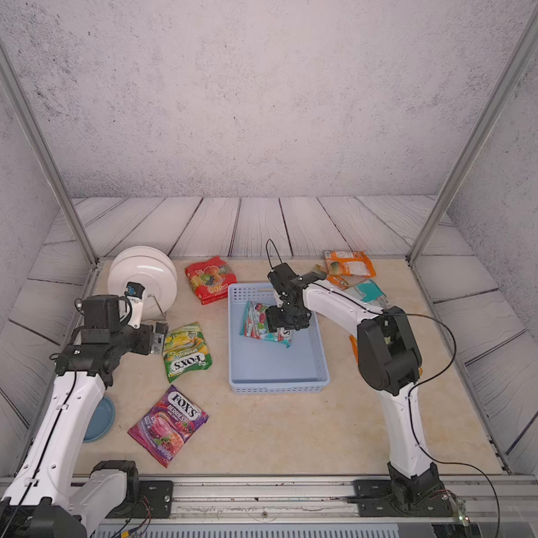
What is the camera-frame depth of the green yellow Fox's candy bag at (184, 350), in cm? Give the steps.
Opposite edges: (177, 327), (192, 373)
Physical span: about 14.5 cm
Span in pixels = sqrt((192 - 177)^2 + (373 - 327)^2) = 48 px
Focal length: about 340 px
Depth = focal length * physical span / span in pixels = 340 * 14.5 / 48 = 102.7 cm
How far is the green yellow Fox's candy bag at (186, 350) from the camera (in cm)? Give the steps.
Opposite edges: (164, 357), (207, 343)
Physical span: about 12.9 cm
Span in pixels = sqrt((207 - 164)^2 + (357 - 343)^2) = 45 px
Depth = focal length * physical span / span in pixels = 340 * 12.9 / 45 = 97.5 cm
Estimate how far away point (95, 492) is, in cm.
55.1
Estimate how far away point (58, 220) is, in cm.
107.0
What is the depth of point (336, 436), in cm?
84.0
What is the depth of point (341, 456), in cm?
81.0
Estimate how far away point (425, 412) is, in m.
0.88
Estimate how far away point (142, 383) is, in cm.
93.1
